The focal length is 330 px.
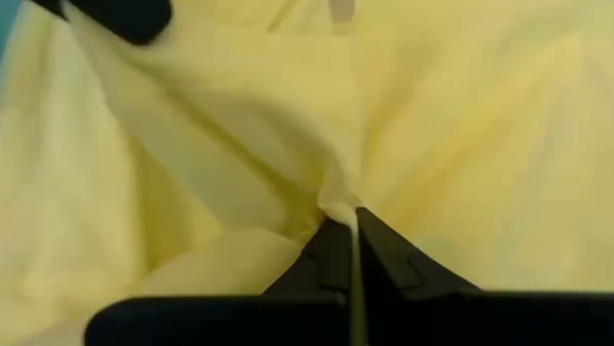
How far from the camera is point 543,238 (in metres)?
0.133

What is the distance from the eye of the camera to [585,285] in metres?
0.126

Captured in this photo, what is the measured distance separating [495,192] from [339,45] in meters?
0.097

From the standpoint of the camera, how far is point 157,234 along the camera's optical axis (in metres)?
0.151

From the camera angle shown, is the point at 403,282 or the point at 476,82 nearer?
the point at 403,282

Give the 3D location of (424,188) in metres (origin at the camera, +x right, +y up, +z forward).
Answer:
(0.050, -0.007, 0.142)

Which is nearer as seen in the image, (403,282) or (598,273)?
(403,282)

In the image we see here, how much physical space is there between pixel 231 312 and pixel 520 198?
0.141m

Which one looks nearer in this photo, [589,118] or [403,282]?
[403,282]

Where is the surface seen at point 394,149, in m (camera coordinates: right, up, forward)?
(0.038, 0.010, 0.145)

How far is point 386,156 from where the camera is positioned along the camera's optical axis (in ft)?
0.472

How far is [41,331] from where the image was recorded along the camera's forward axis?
0.446 ft

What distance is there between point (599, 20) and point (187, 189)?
0.207 m

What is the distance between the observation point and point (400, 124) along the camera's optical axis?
149mm

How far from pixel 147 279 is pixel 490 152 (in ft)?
0.515

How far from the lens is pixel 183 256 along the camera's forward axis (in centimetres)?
14.6

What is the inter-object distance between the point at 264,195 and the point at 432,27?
0.114 metres

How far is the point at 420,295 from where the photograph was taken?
56mm

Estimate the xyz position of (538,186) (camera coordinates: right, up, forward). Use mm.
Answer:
(98, -6, 137)

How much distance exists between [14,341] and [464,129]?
0.208 m

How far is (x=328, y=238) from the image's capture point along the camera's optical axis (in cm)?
8.1
